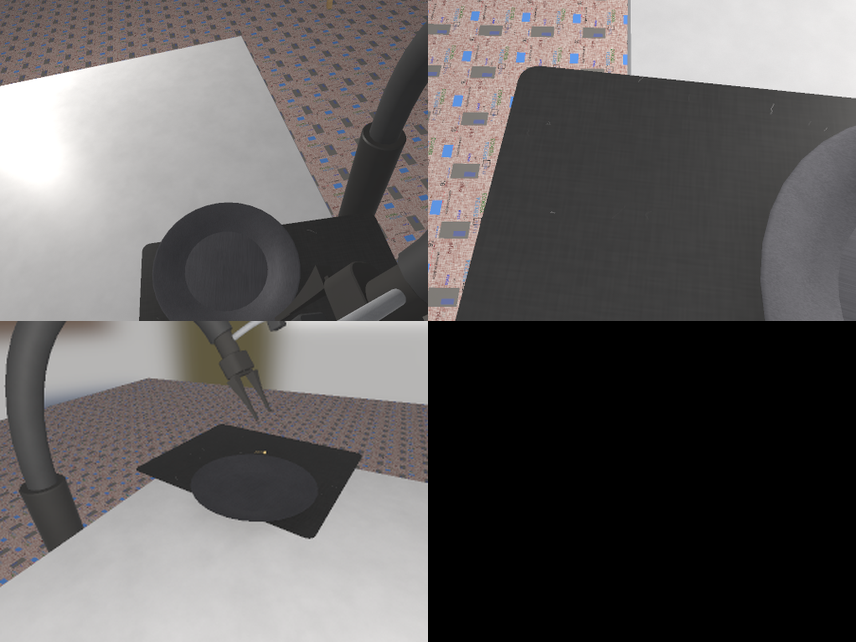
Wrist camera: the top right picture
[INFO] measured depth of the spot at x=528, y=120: 12.7 inches
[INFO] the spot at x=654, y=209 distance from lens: 11.8 inches
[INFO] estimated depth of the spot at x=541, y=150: 12.4 inches
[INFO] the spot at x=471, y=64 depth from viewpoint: 57.7 inches
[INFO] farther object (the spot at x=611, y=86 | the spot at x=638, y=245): the spot at x=611, y=86
